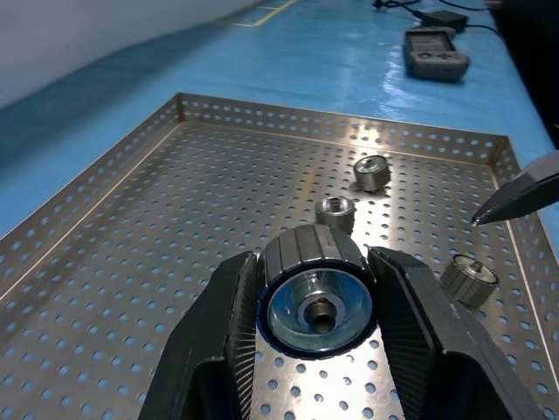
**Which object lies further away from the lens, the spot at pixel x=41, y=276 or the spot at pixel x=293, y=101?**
The spot at pixel x=293, y=101

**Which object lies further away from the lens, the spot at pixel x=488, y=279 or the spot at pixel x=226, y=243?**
The spot at pixel x=226, y=243

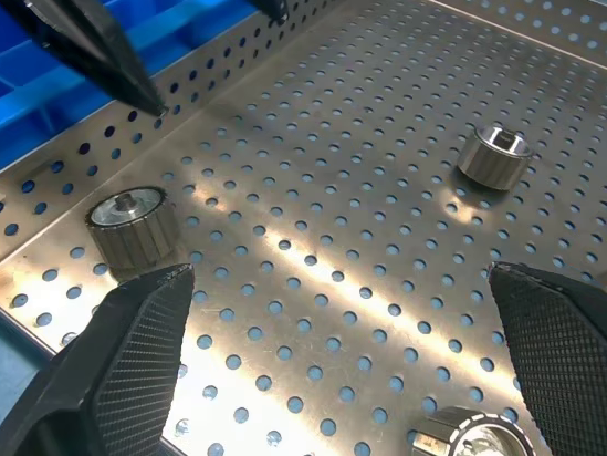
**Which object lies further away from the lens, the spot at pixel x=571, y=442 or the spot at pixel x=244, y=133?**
The spot at pixel x=244, y=133

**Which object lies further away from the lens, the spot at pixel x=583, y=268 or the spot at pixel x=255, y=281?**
The spot at pixel x=583, y=268

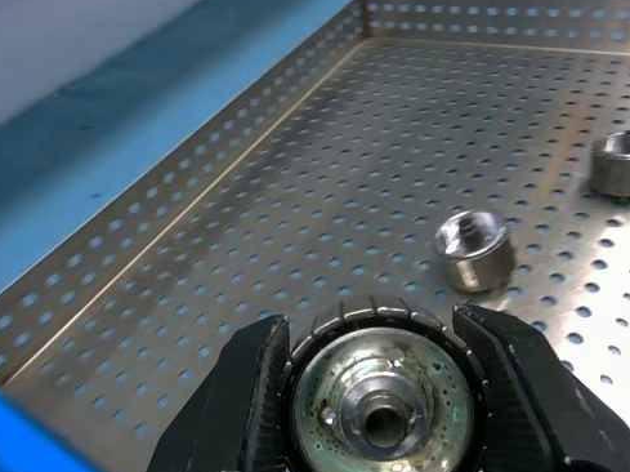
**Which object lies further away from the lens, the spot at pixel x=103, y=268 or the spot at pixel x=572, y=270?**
The spot at pixel x=103, y=268

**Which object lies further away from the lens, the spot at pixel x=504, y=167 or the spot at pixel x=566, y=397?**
The spot at pixel x=504, y=167

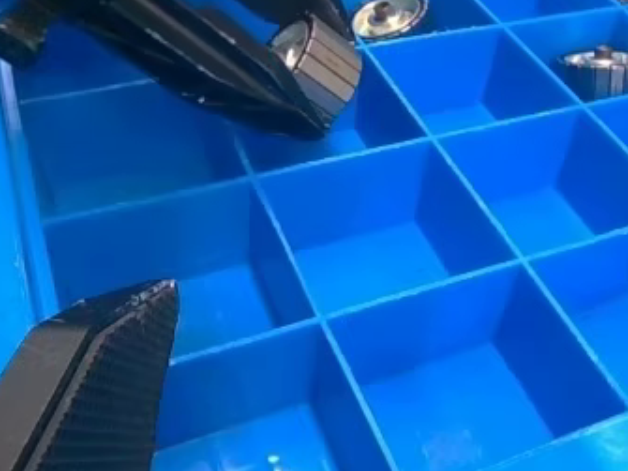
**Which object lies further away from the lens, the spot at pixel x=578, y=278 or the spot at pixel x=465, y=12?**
The spot at pixel x=465, y=12

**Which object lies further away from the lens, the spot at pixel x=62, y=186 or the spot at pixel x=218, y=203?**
The spot at pixel x=62, y=186

